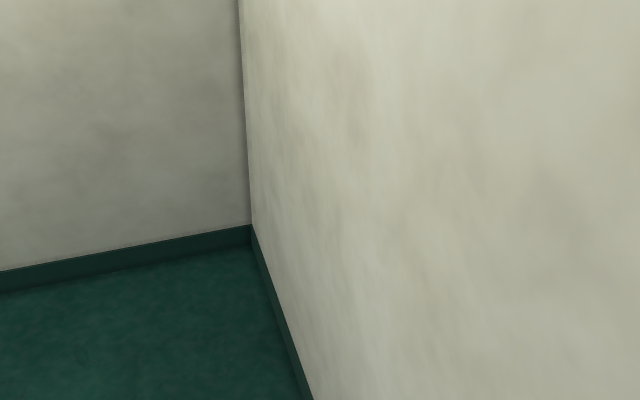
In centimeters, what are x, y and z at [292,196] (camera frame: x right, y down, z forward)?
(-8.0, -1.0, 164.0)

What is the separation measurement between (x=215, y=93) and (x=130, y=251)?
2.674 ft

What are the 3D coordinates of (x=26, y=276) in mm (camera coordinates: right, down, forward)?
(-1214, 316, 2329)

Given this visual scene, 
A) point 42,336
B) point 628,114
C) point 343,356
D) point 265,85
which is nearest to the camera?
point 628,114

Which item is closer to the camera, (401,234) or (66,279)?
(401,234)

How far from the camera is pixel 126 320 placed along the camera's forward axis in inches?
88.92

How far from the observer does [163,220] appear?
2.387 metres

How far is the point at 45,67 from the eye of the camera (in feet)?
6.077

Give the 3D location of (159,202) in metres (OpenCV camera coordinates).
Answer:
(-0.663, 0.010, 2.324)

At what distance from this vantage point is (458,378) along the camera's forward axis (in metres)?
0.802

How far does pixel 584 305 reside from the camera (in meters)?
0.522

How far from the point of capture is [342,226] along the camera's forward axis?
3.983ft

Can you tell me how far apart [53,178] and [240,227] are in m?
0.796

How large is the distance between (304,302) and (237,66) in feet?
2.968

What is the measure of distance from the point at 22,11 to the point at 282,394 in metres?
1.525

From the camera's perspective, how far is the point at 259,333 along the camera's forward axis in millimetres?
2228

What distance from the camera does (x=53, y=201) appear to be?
2.166 metres

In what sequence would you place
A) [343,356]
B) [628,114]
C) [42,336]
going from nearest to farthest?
[628,114], [343,356], [42,336]

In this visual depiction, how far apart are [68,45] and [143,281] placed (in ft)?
3.411

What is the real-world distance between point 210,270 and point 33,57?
3.643 feet

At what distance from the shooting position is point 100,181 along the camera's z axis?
217.7cm

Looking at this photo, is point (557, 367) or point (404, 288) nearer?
point (557, 367)

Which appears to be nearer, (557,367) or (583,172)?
(583,172)
